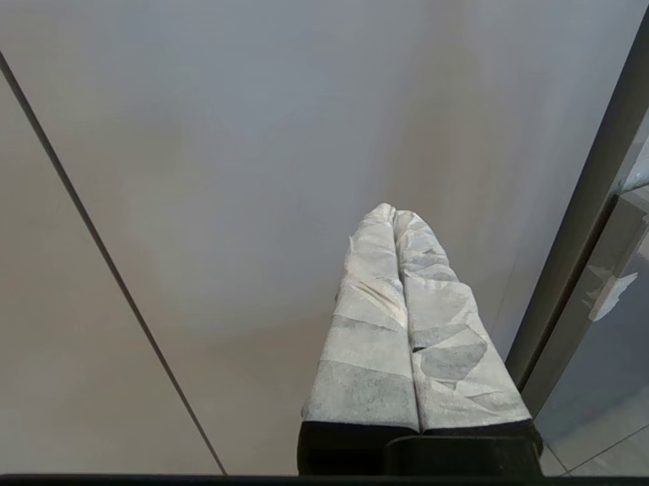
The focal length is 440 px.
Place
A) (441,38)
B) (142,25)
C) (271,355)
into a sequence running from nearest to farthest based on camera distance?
(142,25), (441,38), (271,355)

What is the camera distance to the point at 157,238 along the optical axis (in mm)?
375

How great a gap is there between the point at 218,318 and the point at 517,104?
367 millimetres

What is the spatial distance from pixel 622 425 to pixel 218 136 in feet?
4.067

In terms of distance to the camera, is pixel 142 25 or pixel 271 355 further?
pixel 271 355

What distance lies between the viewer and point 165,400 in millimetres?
519

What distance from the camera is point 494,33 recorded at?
356mm

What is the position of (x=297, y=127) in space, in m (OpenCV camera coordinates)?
(-0.021, -0.092, 0.352)

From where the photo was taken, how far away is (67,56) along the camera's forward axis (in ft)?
0.892

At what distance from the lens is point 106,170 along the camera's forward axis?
324 mm

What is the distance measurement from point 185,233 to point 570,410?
0.910 metres

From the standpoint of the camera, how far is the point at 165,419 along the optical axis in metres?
0.543

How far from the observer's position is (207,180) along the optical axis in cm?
35.6

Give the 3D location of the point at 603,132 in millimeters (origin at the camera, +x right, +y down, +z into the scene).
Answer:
(345, -137, 521)

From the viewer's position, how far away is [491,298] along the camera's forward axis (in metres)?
0.642

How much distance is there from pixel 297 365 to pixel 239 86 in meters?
0.369

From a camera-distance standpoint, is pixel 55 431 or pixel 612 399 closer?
pixel 55 431

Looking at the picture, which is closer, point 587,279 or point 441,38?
point 441,38

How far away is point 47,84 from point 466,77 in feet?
1.018

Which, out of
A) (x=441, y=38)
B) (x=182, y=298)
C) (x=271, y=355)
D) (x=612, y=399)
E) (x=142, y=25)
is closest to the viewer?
(x=142, y=25)

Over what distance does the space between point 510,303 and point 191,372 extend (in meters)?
0.478

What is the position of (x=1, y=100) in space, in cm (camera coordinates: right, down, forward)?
(-19.3, -8.5, 27.7)

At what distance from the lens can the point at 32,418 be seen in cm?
45.7
